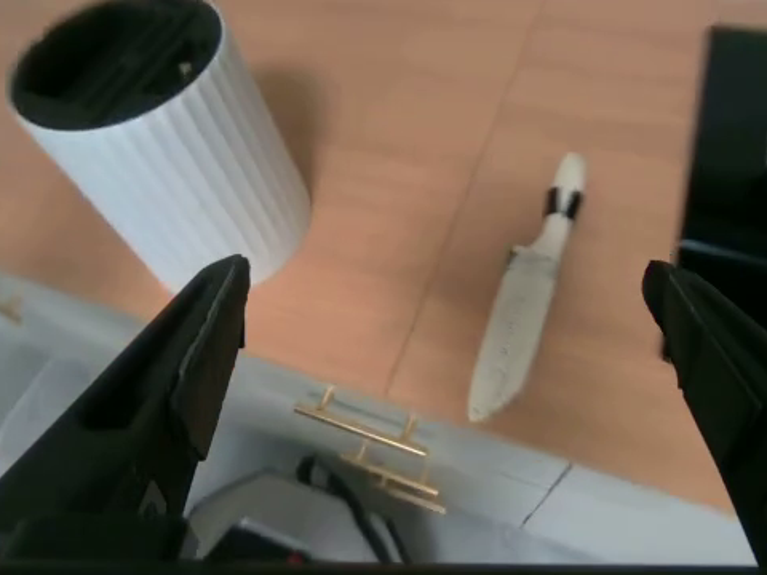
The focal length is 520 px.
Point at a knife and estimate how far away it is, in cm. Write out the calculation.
Position in the image: (524, 304)
Endpoints: (502, 281), (551, 296)
Span in pixels = √((551 - 502)² + (296 - 281)²) = 51 px
Physical span ≈ 4.2 cm
Distance = focal length · physical span / span in pixels = 520 · 4.2 / 51 = 42.8 cm
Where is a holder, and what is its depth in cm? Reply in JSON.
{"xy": [165, 144], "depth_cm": 31.9}
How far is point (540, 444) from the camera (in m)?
0.390
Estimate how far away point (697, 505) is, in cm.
37.2
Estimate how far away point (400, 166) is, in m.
0.535
